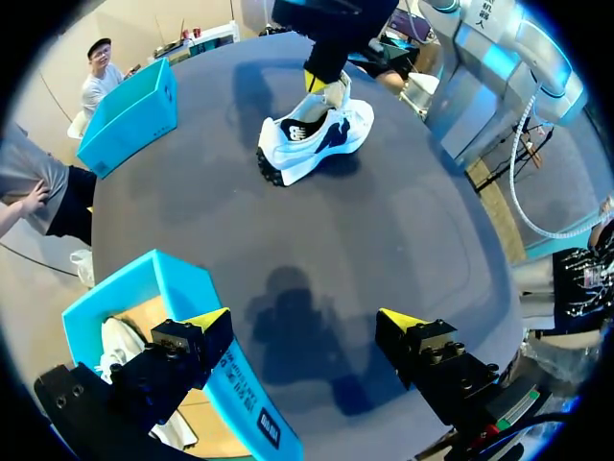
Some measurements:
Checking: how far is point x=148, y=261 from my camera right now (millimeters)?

174

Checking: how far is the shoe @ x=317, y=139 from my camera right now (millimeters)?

305

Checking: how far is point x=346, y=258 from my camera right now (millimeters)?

327

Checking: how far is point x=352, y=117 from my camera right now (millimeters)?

344

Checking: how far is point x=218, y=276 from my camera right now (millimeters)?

307

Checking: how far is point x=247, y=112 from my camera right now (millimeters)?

427

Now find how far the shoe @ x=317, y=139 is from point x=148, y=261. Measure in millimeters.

297

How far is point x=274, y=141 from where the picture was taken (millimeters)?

278

